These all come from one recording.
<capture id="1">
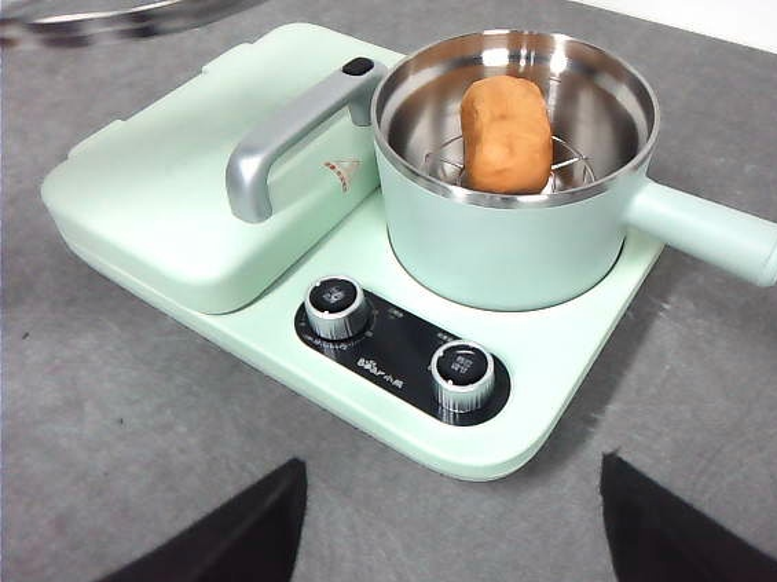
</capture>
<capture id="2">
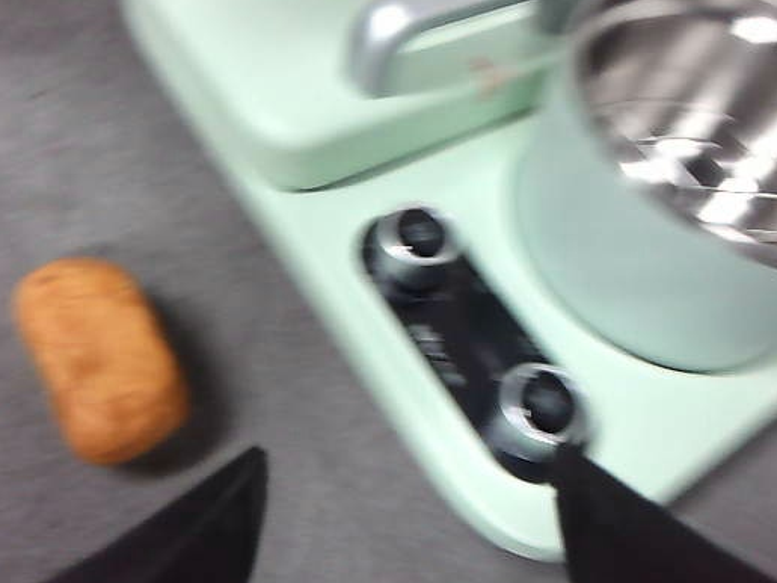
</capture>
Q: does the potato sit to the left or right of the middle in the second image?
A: Left
